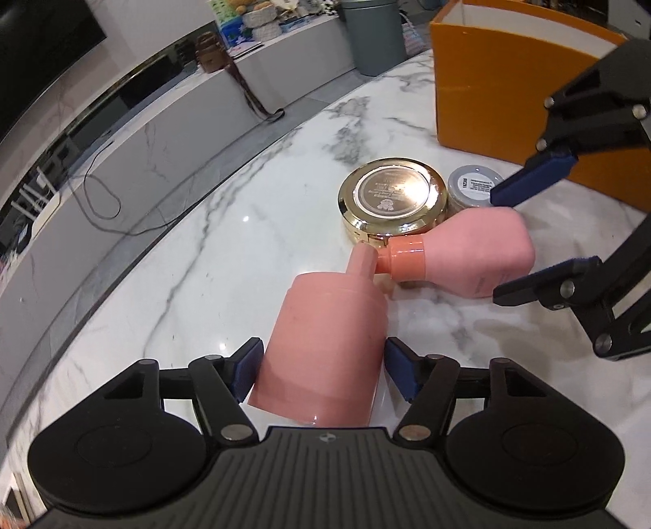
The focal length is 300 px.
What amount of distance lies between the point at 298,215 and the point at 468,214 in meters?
0.136

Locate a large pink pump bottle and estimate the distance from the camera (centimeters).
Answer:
(326, 346), 11.9 centimeters

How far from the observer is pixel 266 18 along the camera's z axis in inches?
36.46

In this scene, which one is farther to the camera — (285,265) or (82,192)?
(82,192)

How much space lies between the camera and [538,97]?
0.151 m

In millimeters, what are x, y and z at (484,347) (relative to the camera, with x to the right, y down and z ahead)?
(91, 44, 154)

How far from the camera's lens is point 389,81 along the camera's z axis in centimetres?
33.0

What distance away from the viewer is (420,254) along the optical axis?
154 millimetres

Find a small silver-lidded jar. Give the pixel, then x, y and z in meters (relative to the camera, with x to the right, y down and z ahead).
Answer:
(474,184), at (0.094, -0.054, 0.171)

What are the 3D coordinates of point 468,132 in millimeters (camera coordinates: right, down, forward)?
(118, -115, 214)

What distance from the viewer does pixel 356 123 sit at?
11.46 inches

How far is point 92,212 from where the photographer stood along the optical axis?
2.893 ft

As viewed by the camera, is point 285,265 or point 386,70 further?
point 386,70

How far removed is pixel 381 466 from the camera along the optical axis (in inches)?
1.90

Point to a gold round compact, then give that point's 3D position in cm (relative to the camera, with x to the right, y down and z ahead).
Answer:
(392, 199), at (4.2, -4.6, 18.8)

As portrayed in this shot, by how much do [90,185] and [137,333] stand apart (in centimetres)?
98.7

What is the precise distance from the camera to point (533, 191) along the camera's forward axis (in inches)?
5.15

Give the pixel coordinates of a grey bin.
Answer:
(372, 36)

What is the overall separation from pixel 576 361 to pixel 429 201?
0.456ft

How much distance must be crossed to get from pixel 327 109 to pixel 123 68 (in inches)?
45.66

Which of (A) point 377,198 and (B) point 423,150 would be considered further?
(B) point 423,150

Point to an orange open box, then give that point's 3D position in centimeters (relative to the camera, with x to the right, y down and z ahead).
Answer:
(509, 94), at (13.3, -12.9, 16.3)
